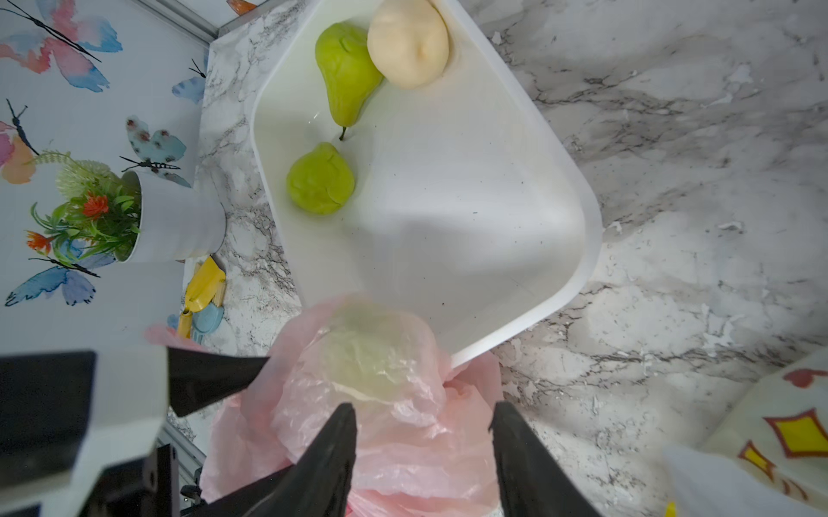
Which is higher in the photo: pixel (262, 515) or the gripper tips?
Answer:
the gripper tips
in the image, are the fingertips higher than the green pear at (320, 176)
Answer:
no
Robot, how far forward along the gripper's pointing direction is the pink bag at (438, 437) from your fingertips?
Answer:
roughly 3.0 centimetres
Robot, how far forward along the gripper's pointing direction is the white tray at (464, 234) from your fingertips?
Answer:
roughly 19.2 centimetres
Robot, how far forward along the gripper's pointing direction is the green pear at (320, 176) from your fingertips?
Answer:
roughly 24.2 centimetres
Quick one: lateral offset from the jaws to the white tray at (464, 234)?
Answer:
right: 4.3 centimetres
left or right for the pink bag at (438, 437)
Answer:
right
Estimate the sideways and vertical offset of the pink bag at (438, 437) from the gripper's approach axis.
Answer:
right: 1.0 centimetres, down: 5.3 centimetres
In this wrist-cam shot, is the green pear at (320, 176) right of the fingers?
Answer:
no
